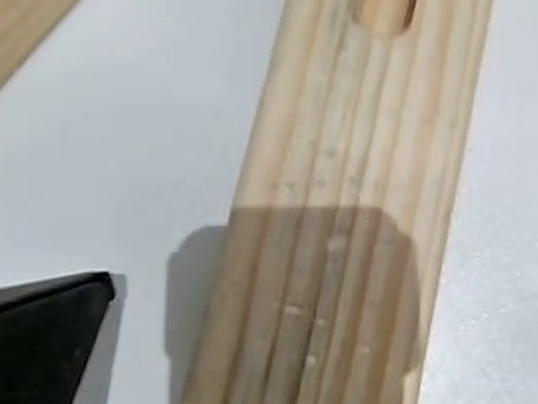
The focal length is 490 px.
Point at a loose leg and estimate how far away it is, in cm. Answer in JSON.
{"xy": [376, 79], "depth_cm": 9.5}
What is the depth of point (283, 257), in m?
0.087
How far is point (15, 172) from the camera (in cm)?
11.3
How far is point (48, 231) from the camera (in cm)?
10.9
